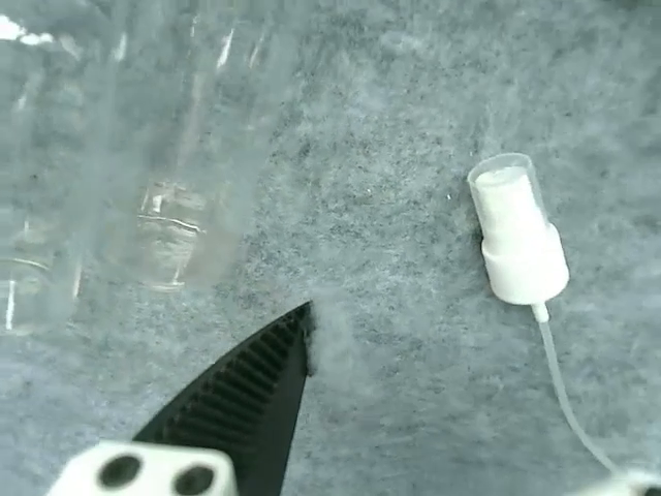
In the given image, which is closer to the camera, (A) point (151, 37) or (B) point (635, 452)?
(A) point (151, 37)

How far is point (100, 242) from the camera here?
6.23 inches

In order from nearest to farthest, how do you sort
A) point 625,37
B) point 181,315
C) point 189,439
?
point 189,439 < point 625,37 < point 181,315

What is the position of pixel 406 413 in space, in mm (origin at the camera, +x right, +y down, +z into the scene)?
(30, 66, 184)

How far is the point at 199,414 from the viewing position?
0.298ft

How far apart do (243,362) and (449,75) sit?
3.78 inches

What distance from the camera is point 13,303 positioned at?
17.0cm

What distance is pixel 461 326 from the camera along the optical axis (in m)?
0.166

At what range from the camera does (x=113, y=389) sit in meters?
0.184

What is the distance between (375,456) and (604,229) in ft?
0.405

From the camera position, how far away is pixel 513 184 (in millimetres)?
128

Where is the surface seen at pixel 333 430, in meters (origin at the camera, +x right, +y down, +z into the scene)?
(0.001, 0.074, 0.189)

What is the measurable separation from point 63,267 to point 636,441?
0.746 feet

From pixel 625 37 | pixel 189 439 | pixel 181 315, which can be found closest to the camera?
pixel 189 439

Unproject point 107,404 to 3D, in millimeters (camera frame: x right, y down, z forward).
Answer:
(-89, 63, 188)

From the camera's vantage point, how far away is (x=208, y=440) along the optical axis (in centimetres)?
8.5

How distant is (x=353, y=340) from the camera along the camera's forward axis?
0.170 metres

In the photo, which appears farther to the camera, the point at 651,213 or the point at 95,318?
the point at 95,318

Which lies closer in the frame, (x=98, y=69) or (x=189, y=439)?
(x=189, y=439)

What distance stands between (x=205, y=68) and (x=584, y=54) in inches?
4.19

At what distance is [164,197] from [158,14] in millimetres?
53

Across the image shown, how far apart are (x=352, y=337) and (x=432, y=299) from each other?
3.2cm

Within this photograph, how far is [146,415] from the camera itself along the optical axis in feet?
0.621
